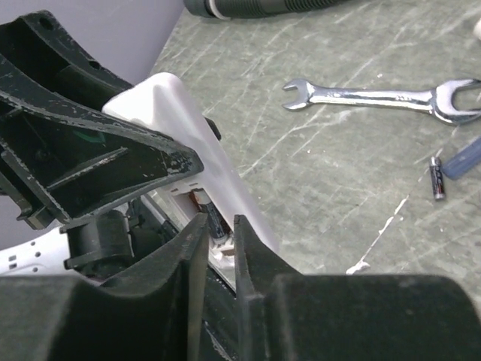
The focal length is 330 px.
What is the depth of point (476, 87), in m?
0.322
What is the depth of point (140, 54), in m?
0.644
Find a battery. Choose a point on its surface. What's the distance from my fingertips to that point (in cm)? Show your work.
Where the fingertips would meet: at (219, 220), depth ≈ 14.9 cm
Battery: at (435, 162), depth ≈ 32.3 cm
Forward = object depth - fingertip depth = 32.3 - 14.9 = 17.4 cm
Right of the fingertips ≈ 20.9 cm
Down from the fingertips ≈ -3.6 cm
Distance = √(forward² + right² + down²) = √(17.4² + 20.9² + (-3.6)²) = 27.4 cm
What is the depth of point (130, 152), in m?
0.160
